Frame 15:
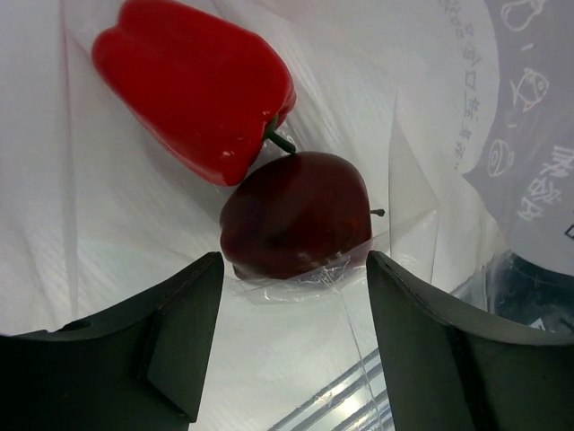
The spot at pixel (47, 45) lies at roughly 18.2 centimeters from the camera.
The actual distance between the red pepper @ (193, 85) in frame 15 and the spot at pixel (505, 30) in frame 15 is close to 23.7 centimeters.
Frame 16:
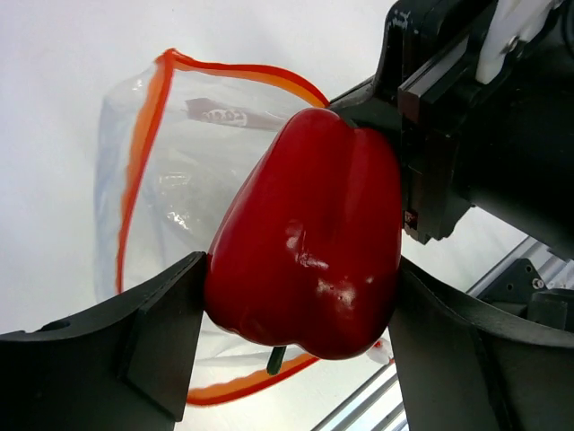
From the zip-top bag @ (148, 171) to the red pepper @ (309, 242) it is 28.7 centimeters.
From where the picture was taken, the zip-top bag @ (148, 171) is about 34.8 centimeters away.
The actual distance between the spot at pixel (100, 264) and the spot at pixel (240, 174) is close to 16.1 centimeters.
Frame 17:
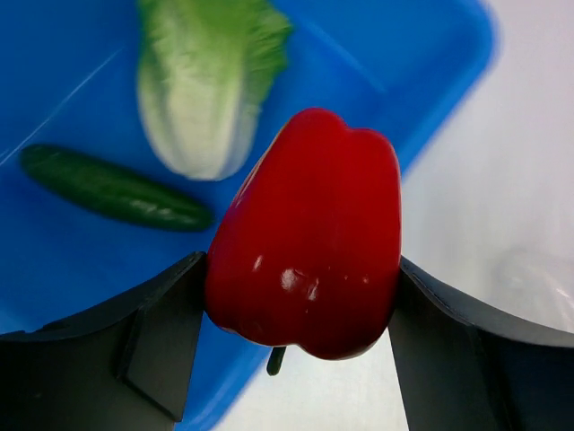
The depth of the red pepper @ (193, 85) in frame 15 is 15.3 centimeters.
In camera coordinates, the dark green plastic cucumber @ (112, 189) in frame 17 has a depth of 29.3 centimeters.
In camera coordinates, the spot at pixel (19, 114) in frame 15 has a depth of 18.6 centimeters.
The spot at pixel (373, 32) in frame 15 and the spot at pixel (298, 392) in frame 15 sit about 28.1 centimeters from each other.
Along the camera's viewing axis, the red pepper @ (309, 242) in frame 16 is 10.8 centimeters out.
